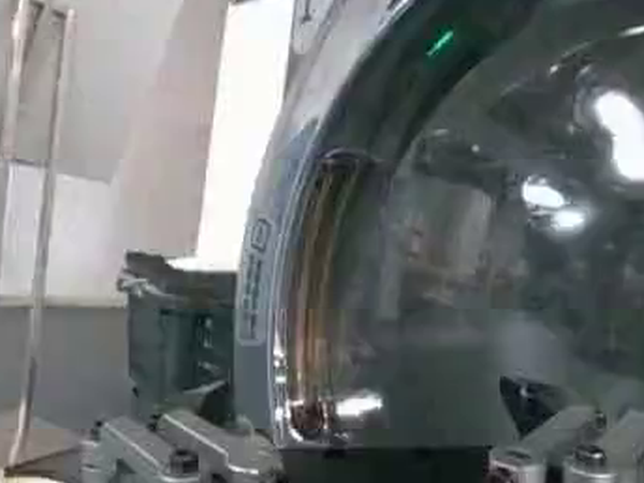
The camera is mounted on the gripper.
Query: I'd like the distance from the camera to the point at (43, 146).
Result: 5.3 ft.
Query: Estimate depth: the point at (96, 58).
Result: 5.5 ft.
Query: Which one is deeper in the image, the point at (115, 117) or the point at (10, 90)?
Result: The point at (115, 117).
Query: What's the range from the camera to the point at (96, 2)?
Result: 5.4 ft.
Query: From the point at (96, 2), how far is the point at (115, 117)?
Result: 1.0 ft.
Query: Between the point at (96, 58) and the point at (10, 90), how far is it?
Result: 0.9 ft.
